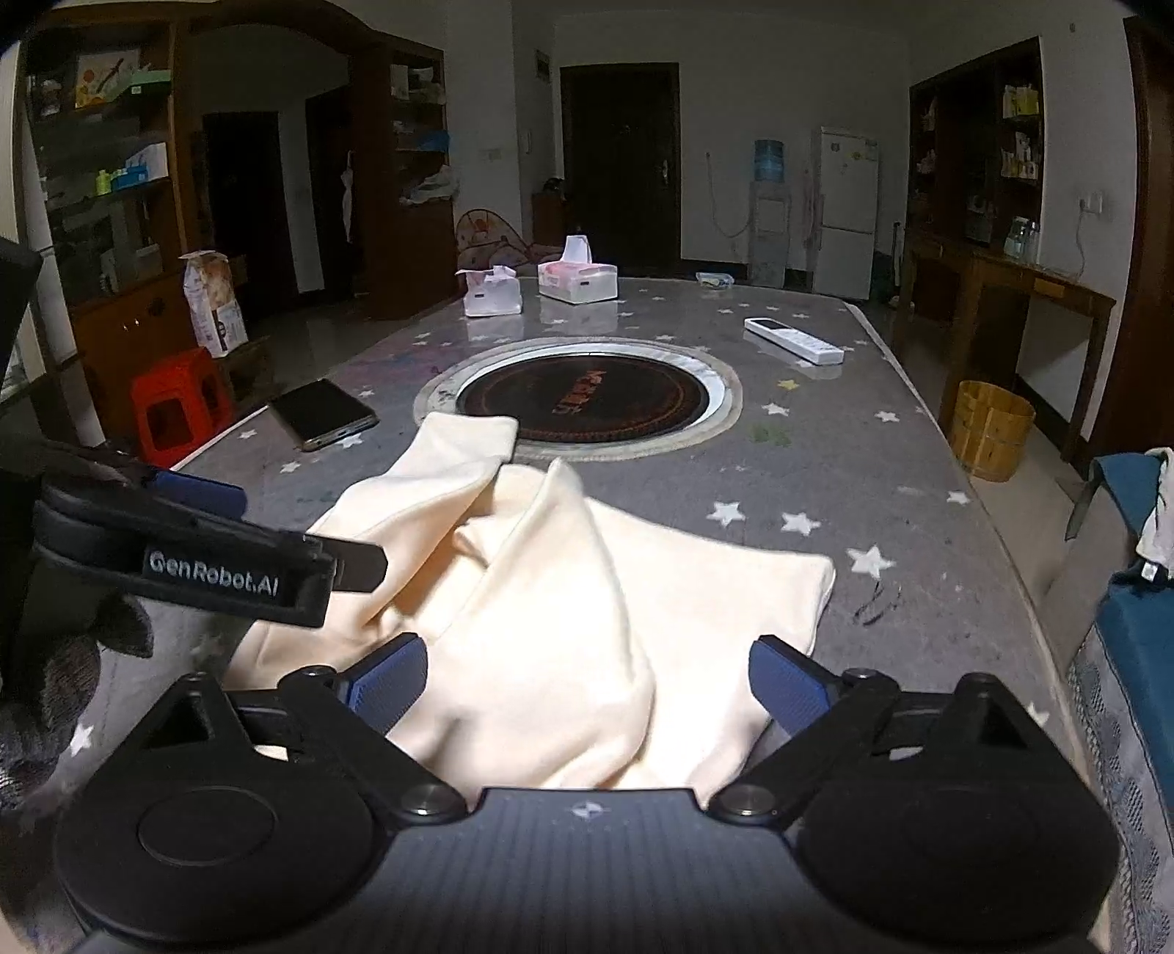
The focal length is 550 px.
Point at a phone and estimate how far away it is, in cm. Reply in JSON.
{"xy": [320, 412], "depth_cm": 47.5}
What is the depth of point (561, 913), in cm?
3.9
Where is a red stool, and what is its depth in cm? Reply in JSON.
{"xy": [181, 398], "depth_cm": 150.0}
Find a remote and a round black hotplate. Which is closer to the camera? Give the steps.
Remote: at (776, 332), depth ≈ 62.5 cm
Round black hotplate: at (564, 398), depth ≈ 50.2 cm
Depths: 50.2 < 62.5
Closer to the camera: round black hotplate
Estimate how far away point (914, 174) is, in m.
3.36
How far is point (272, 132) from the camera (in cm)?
346.3
